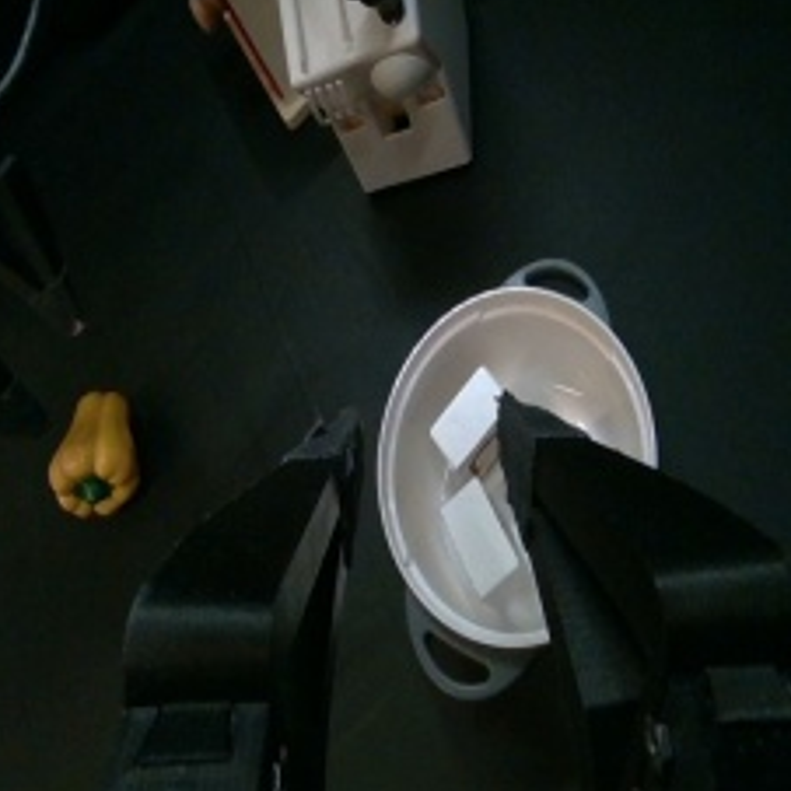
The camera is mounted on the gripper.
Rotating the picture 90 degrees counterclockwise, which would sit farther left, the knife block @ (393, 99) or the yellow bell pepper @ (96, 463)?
The knife block

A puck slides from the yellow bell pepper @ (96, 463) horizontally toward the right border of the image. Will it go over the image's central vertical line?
Yes

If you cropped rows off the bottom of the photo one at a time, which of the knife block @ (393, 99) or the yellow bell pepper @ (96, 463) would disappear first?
The yellow bell pepper

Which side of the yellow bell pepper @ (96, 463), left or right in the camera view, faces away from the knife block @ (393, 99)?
Left

